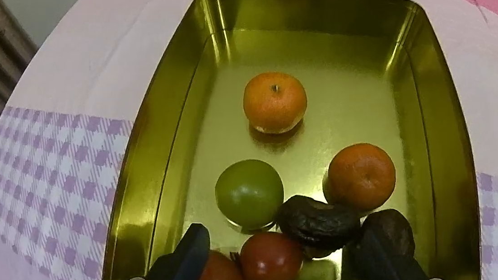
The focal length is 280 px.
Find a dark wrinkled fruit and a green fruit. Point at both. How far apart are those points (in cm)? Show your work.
Dark wrinkled fruit: pixel (318, 224), depth ≈ 12.1 cm
Green fruit: pixel (250, 190), depth ≈ 13.4 cm
Offset in the image plane ≈ 3.5 cm
Depth offset = 13.4 - 12.1 = 1.3 cm
Straight-line distance = √(offset in the image plane² + depth offset²) = √(3.5² + 1.3²) = 3.7 cm
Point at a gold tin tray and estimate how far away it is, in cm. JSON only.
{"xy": [368, 59], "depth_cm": 20.6}
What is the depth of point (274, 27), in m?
0.217
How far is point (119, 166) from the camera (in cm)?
17.1
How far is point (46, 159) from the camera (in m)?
0.176
